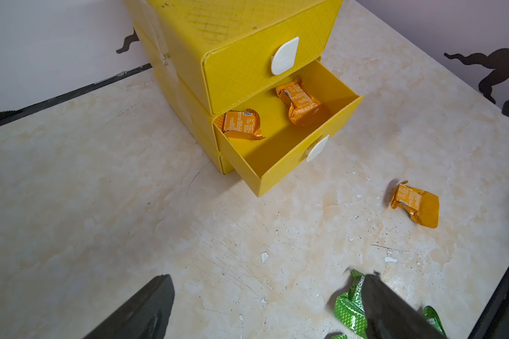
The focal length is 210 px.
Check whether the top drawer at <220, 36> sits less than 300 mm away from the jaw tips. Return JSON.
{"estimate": true}
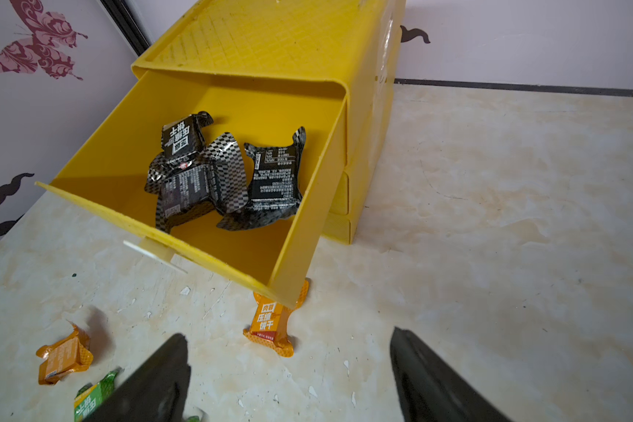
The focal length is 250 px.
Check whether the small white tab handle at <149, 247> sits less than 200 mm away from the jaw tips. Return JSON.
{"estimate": true}
